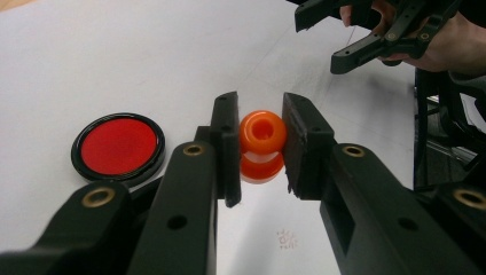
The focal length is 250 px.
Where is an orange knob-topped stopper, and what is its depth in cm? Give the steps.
Pixel: (261, 126)
Edge pixels: (263, 111), (263, 182)
Span in the image = 182 - 111 = 71 px
True span ~ 3.1 cm
Depth = focal length * true span / span in the image = 250 * 3.1 / 71 = 10.9 cm
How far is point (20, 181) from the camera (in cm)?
17.9
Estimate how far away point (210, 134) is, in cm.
8.3
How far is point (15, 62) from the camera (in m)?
0.249
